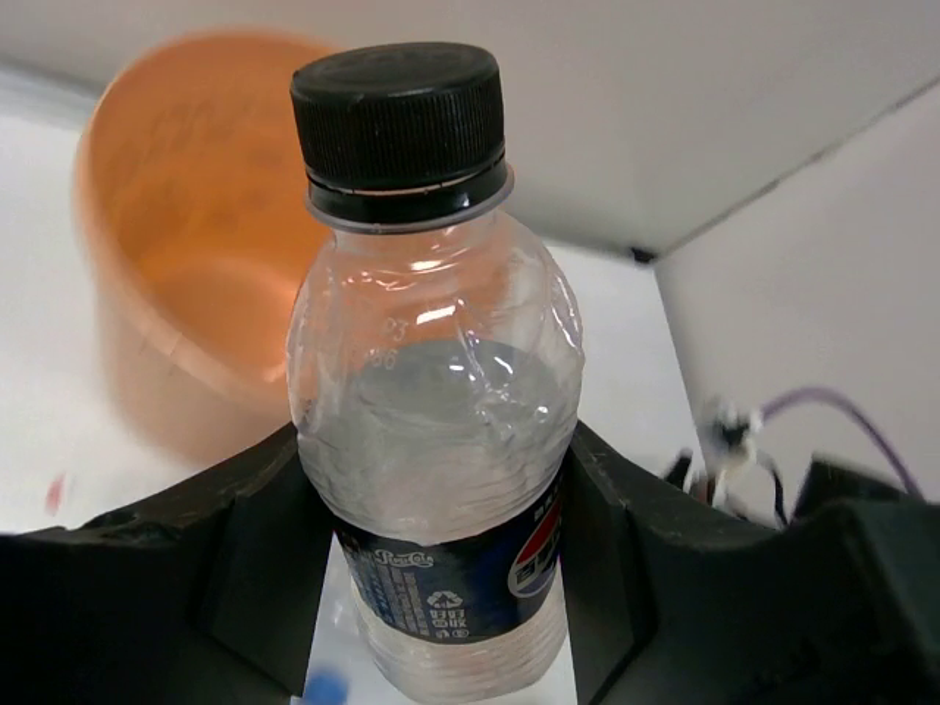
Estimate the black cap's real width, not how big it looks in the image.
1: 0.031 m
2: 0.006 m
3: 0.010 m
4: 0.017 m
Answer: 1
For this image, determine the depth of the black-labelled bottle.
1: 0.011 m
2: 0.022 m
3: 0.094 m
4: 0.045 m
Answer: 3
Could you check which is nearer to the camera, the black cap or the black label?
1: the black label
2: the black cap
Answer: 2
